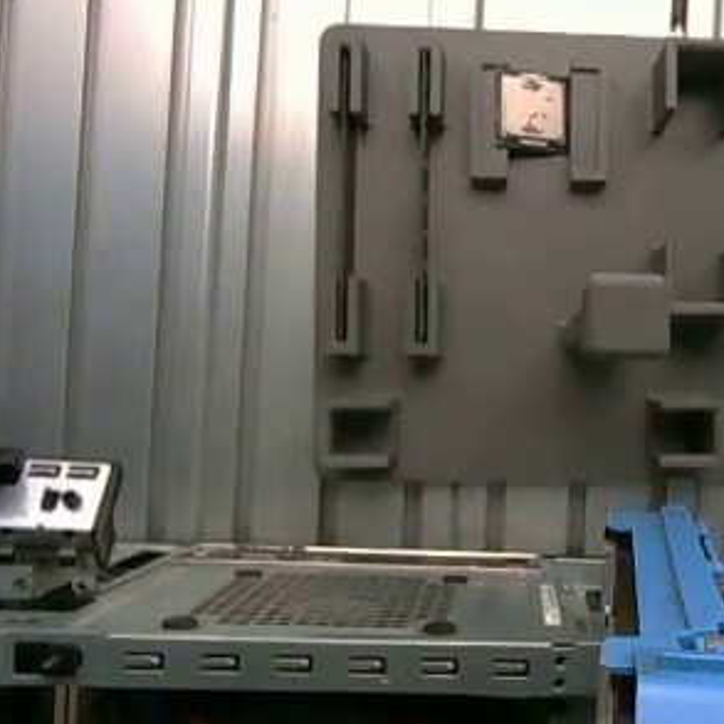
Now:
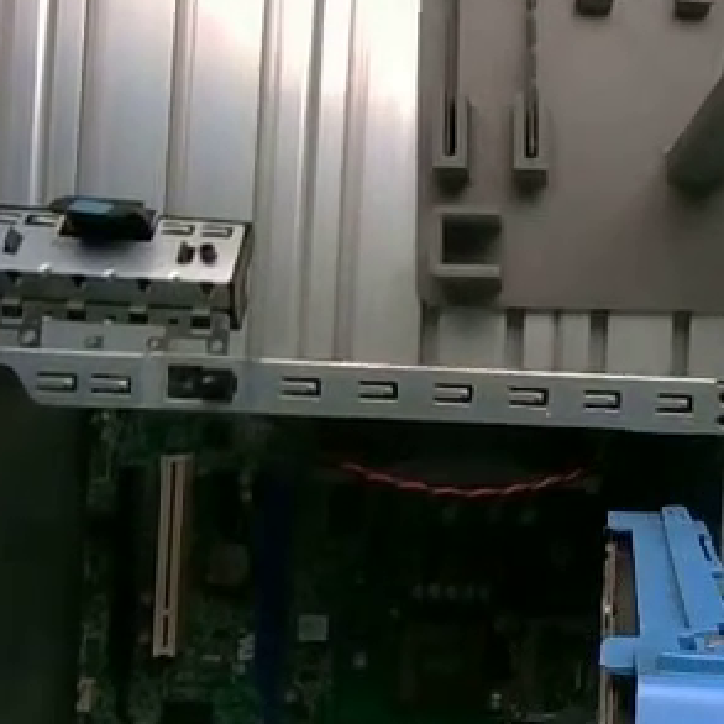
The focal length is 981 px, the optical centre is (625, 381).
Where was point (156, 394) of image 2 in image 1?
[2, 670]
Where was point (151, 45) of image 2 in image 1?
[54, 219]
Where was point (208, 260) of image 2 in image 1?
[72, 506]
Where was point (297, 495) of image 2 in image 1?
hidden
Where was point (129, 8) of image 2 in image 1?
[31, 185]
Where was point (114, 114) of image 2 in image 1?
[16, 294]
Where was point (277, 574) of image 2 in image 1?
out of view
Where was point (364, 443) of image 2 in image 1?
[214, 700]
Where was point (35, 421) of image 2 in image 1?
out of view
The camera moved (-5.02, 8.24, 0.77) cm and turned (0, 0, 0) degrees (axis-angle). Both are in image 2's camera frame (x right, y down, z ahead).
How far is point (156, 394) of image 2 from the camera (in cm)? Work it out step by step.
In image 1: (2, 670)
Lens distortion: too large to triangulate
Depth by eye ≈ 28.0 cm
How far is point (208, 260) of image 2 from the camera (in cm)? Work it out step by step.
In image 1: (72, 506)
Lens distortion: small
Corrected for the turn = (72, 506) rotated by (0, 0, 0) degrees = (72, 506)
Parallax in y = 506 − 260 = 246 px
Pixels from centre = 506 − 381 = 125 px
Depth = (focal length × move down − pixels from centre × move ahead) / parallax = (981 × 8.24 − 125 × 0.77) / 246 = (8083.44 − 96.25) / 246 = 7987.19 / 246 = 32.5 cm
